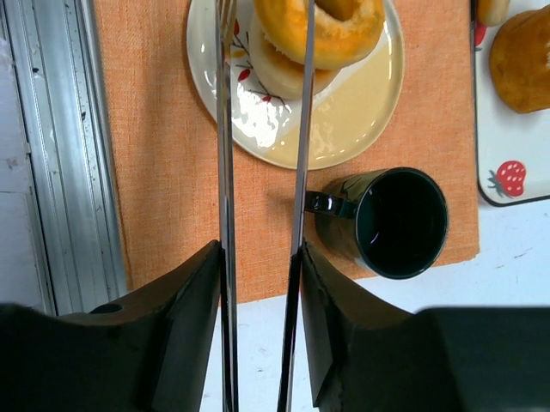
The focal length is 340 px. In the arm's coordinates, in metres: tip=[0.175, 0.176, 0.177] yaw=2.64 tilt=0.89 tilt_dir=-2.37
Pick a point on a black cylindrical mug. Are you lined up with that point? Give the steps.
Black cylindrical mug: at (391, 221)
Going straight down, the gripper lands at: (207, 220)
Error right in the image ≈ 0.177 m
Error up in the image ≈ -0.002 m
Image right, in the arm's axes = (cos(yaw), sin(yaw)) = (cos(2.64), sin(2.64)) = (-0.877, 0.481)
Image up, in the arm's axes = (-sin(yaw), cos(yaw)) = (-0.481, -0.877)
Move = error right × image right + error up × image up = 0.177 × (-0.877, 0.481) + (-0.002) × (-0.481, -0.877) = (-0.154, 0.087) m
New position = tip + move = (0.175, 0.176) + (-0.154, 0.087) = (0.021, 0.263) m
Distance to move = √((-0.154)² + 0.087²) = 0.177 m
Lined up (within 0.02 m)? 0.177 ≥ 0.02, so no
